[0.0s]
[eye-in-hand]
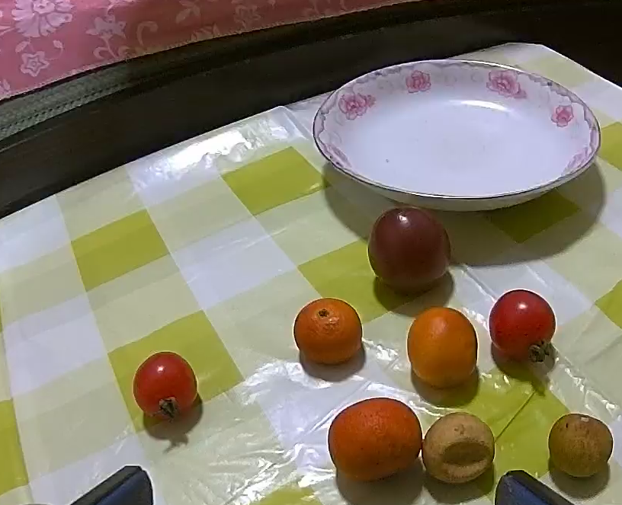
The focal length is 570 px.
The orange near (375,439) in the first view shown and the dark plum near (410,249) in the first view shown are 0.106 meters apart.
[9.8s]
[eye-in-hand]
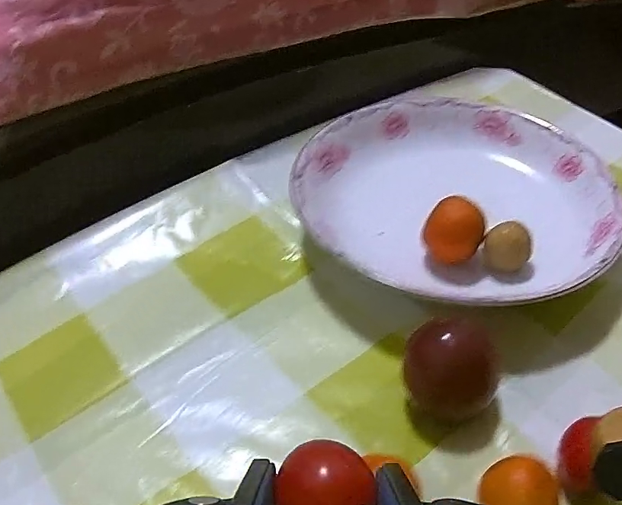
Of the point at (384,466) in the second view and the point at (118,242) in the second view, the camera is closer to the point at (384,466) in the second view.
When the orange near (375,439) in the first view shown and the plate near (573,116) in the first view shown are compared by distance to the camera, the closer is the orange.
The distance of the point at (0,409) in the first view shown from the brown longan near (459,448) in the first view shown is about 0.227 meters.
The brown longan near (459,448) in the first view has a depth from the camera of 0.195 meters.
